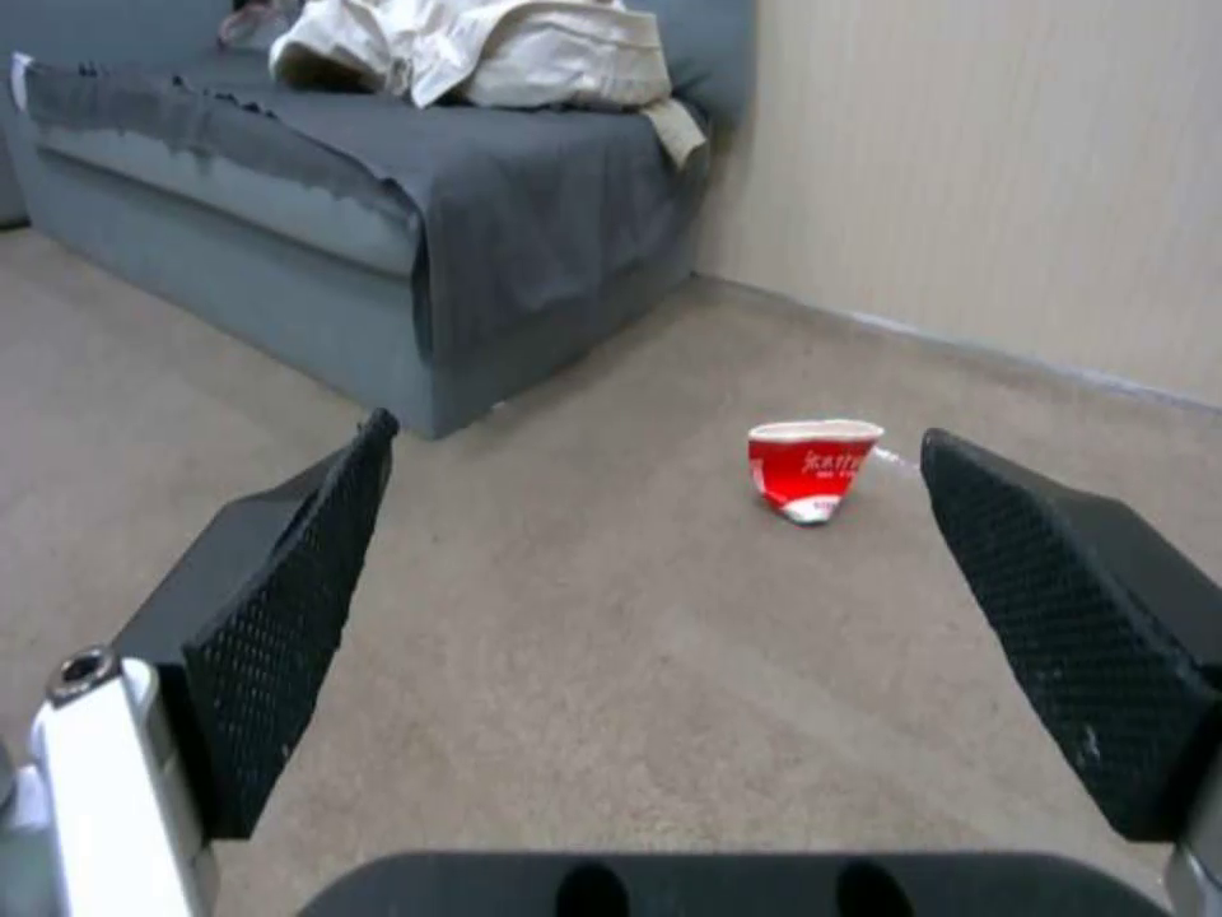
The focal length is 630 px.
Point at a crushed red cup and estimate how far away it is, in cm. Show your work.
Position in the image: (811, 466)
Endpoints: (750, 472), (858, 472)
Size in pixels = 858 - 750 = 108 px
Actual size: about 13.1 cm
Depth = focal length * actual size / size in pixels = 630 * 13.1 / 108 = 76.4 cm
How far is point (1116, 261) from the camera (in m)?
0.979
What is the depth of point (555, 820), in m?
0.453
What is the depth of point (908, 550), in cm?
69.9
